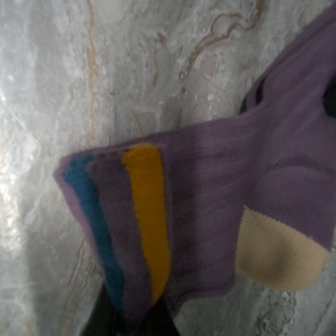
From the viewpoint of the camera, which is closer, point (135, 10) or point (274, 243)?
point (135, 10)

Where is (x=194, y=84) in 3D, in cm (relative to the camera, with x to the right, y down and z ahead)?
(1.2, -3.9, 9.8)

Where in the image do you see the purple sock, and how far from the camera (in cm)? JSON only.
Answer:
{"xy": [218, 180], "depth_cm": 11.0}

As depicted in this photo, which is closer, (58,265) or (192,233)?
(58,265)

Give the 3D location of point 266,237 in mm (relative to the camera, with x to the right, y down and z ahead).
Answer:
(53, 36, 119)

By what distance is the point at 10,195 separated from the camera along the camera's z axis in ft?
0.220

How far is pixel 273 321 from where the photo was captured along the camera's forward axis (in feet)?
0.571

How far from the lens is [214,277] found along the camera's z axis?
0.123 metres

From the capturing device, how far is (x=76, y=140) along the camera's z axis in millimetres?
76

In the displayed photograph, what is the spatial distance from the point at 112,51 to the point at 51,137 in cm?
4.3

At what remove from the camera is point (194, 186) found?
10.5 cm

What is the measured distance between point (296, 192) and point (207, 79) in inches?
3.17

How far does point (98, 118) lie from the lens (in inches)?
3.09

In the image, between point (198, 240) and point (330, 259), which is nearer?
point (198, 240)

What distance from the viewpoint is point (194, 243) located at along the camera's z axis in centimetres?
11.2

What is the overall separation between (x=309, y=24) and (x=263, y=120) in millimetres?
62

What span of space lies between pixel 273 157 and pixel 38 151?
0.129m

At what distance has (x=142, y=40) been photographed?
82mm
